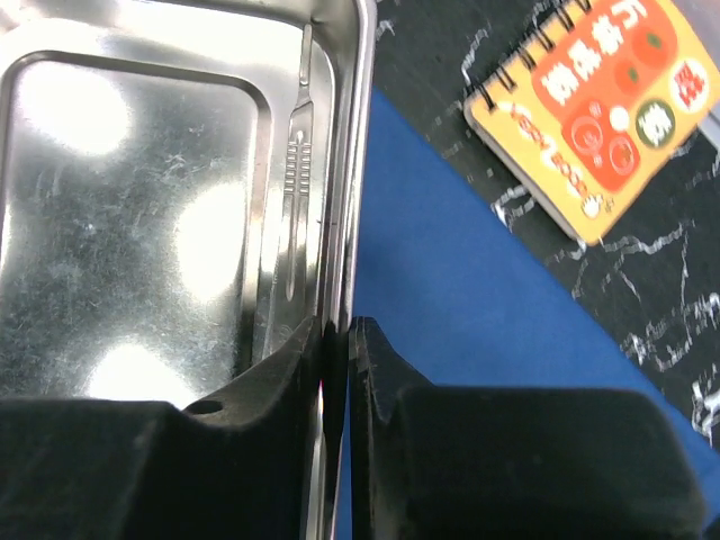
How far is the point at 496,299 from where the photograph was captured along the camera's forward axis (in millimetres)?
183

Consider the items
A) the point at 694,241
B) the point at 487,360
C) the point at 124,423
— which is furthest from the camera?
the point at 694,241

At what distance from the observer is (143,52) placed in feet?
0.54

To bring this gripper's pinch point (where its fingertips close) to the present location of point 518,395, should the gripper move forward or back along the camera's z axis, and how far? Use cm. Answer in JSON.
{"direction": "back", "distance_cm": 11.6}

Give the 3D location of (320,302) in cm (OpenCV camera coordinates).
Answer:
(-1.5, 1.0, 16.6)

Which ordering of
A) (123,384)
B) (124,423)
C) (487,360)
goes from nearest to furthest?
1. (124,423)
2. (123,384)
3. (487,360)

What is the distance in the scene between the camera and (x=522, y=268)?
7.26 inches

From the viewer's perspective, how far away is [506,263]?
0.18m

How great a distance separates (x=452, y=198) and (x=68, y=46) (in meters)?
0.15

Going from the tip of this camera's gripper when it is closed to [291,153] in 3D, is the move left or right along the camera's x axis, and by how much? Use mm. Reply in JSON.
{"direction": "left", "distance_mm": 19}

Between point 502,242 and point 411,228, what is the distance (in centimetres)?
3.9

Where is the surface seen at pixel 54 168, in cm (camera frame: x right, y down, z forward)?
(-11.1, -3.9, 15.9)

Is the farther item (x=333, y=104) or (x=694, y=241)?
(x=694, y=241)

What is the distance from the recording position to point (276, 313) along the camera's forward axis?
170 millimetres

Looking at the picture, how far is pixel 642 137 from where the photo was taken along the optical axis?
19.1cm

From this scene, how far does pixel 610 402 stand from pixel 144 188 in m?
0.17

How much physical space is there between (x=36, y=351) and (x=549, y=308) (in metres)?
0.20

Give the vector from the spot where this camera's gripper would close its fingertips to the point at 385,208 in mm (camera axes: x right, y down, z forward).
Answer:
(18, -43, 27)

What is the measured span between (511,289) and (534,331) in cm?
2.0

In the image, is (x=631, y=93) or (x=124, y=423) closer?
(x=124, y=423)

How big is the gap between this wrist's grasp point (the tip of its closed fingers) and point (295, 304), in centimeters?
2.8

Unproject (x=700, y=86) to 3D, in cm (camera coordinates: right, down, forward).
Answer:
(15.3, -8.5, 19.7)

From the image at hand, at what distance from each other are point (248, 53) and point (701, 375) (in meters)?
0.25

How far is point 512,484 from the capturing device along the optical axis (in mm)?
29

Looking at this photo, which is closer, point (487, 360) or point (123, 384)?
point (123, 384)

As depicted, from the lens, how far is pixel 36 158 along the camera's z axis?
15.8 centimetres

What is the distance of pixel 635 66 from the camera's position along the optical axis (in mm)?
189
